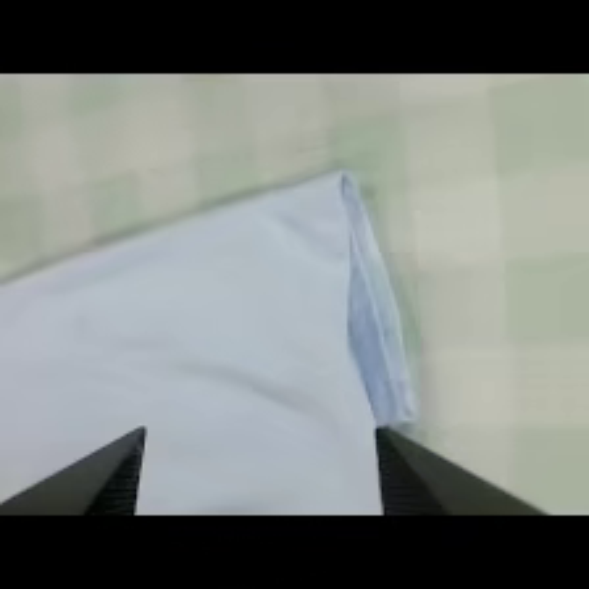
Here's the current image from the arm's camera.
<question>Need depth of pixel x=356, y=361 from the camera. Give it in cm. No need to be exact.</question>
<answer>about 33 cm</answer>
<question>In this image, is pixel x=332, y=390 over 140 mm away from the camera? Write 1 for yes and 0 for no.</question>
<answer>1</answer>
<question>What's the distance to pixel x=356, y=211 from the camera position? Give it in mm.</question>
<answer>about 316 mm</answer>
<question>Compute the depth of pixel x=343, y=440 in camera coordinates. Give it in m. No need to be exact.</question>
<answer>about 0.33 m</answer>
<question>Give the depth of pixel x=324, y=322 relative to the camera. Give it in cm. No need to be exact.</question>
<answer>about 33 cm</answer>
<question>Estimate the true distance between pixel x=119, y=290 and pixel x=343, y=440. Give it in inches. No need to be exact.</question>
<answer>about 7 in</answer>
